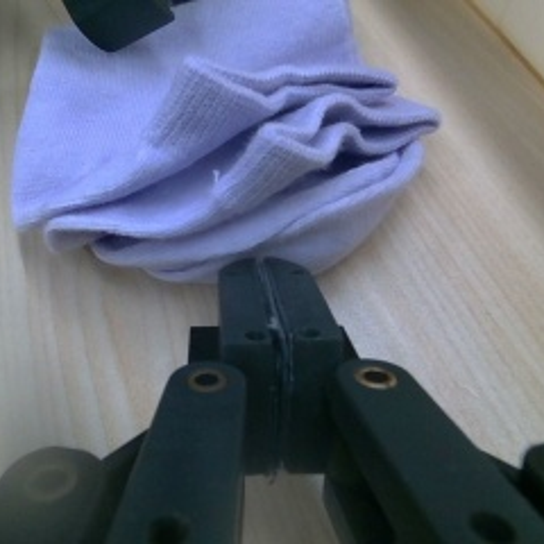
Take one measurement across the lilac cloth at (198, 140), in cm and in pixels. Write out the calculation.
Actual span ~ 9.1 cm
Edges: (19, 140), (418, 140)
Span in the image = 418 - 19 = 399 px
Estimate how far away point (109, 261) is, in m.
0.114
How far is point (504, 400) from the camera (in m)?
0.102
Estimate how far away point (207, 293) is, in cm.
11.9
